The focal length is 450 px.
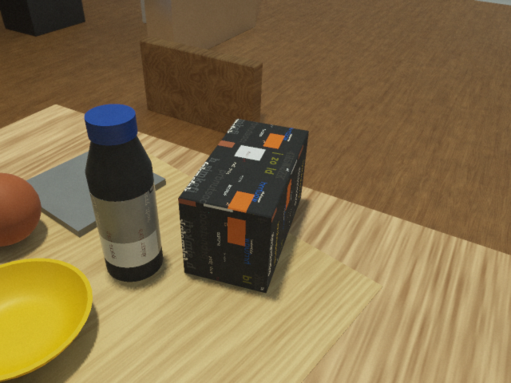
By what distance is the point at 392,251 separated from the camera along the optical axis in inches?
14.31

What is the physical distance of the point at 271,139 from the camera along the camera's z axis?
1.184 feet

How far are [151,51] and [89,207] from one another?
59.84 inches

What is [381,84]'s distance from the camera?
2.282m

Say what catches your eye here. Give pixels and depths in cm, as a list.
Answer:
- bottle (122, 194): 28.1 cm

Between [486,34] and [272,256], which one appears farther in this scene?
[486,34]

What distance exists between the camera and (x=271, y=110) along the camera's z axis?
78.18 inches

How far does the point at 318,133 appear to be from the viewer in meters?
1.826

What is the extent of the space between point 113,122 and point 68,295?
0.126m

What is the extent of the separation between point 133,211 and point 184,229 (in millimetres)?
37

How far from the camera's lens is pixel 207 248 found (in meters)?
0.312

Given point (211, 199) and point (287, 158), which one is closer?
point (211, 199)

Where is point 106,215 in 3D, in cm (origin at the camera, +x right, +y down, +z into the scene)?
(-9.7, 1.5, 29.1)

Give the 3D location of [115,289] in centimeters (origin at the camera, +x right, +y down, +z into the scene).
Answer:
(-10.1, 7.0, 32.0)

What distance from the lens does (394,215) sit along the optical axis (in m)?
1.406

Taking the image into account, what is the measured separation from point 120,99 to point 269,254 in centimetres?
189.2

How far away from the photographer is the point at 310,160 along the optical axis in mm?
1652

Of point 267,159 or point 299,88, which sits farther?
point 299,88
